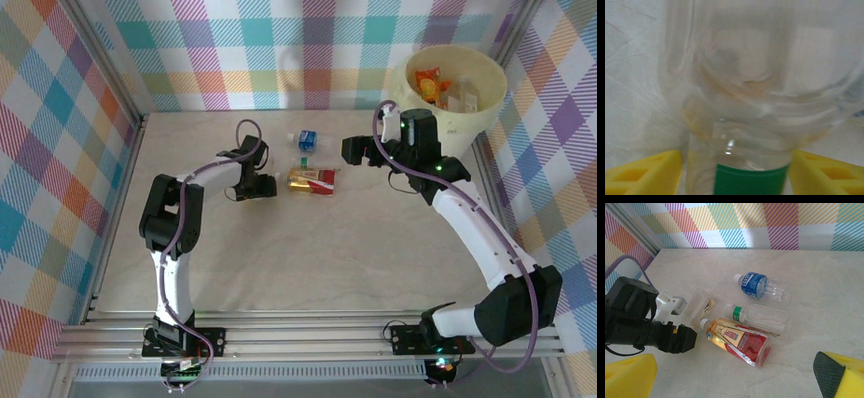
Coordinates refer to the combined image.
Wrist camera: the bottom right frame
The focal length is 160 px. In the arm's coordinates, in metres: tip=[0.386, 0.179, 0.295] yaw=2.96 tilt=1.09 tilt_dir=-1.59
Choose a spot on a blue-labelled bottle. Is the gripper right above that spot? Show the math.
Blue-labelled bottle: pixel (756, 284)
Going straight down, the gripper lands at: (778, 395)
Gap right in the image: about -0.006 m
Gap up in the image: about 0.233 m
Image right, in the arm's axes = (cos(yaw), sin(yaw)) = (cos(2.96), sin(2.96)) = (-0.984, 0.181)
Image up, in the arm's axes = (-sin(yaw), cos(yaw)) = (-0.181, -0.984)
Move = gap right * image right + gap up * image up = -0.006 * (-0.984, 0.181) + 0.233 * (-0.181, -0.984) = (-0.036, -0.230) m
Goal = tip + move = (0.386, 0.179) + (-0.036, -0.230) = (0.350, -0.051) m
Distance to move = sqrt((-0.036)^2 + (-0.230)^2) = 0.233 m
Lined up (within 0.02 m)? 0.233 >= 0.02, so no
